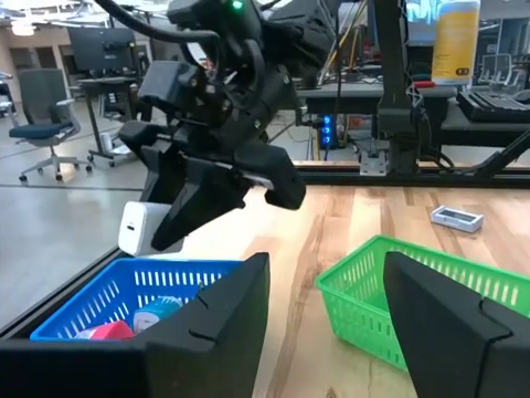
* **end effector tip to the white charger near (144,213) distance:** 21 centimetres
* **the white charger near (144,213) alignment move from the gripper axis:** left 13 centimetres; down 5 centimetres
